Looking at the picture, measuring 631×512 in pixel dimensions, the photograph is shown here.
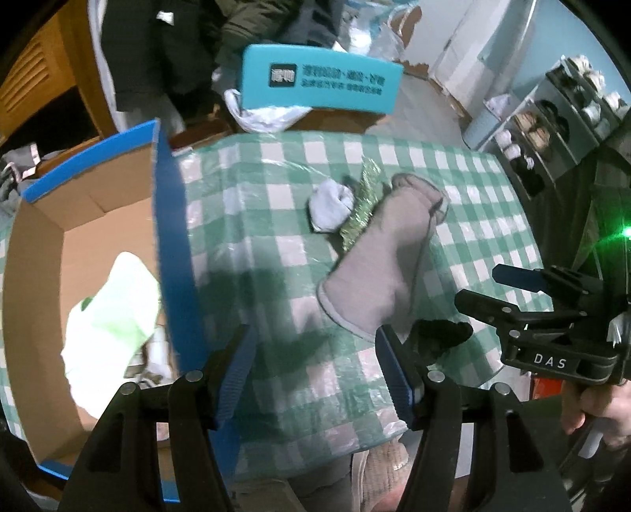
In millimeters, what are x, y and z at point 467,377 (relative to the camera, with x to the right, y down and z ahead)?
(191, 140, 234)

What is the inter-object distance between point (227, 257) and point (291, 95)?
0.358 meters

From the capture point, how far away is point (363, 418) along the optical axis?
0.680ft

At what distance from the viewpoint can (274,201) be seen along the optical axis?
0.884ft

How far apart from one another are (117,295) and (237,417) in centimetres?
17.7

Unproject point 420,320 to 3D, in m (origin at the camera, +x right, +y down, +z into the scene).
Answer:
(0.121, 0.063, 0.251)

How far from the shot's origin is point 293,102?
1.304 ft

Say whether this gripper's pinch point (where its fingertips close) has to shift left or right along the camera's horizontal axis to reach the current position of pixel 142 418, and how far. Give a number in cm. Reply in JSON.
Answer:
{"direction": "left", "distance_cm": 5.6}

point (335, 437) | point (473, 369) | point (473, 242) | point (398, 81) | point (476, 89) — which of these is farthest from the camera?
point (476, 89)

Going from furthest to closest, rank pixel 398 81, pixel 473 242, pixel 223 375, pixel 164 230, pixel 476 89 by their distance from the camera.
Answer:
pixel 476 89 → pixel 398 81 → pixel 473 242 → pixel 164 230 → pixel 223 375

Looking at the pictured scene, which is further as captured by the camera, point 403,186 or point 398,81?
point 398,81

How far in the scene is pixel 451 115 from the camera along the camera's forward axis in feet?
3.797

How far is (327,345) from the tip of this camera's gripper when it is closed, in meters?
0.114

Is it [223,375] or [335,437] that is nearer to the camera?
[223,375]

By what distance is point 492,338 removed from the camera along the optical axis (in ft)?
0.882

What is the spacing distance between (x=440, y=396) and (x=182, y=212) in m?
0.267

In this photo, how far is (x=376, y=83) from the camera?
0.401 m

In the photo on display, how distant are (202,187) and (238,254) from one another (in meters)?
0.106

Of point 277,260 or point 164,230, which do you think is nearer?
point 164,230

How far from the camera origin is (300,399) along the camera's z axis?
0.670 ft

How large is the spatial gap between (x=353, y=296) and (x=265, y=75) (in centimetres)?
41.2

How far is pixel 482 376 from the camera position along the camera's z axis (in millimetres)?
234

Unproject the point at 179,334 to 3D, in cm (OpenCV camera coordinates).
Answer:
(-8.3, 4.3, 12.9)

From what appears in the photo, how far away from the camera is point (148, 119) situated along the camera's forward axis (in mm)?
463

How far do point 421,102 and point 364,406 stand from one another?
158.0cm

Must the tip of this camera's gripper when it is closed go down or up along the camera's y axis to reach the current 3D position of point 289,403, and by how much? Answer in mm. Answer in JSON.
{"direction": "down", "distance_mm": 94}

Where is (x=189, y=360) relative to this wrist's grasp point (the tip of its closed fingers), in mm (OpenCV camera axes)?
(-79, 26, 0)
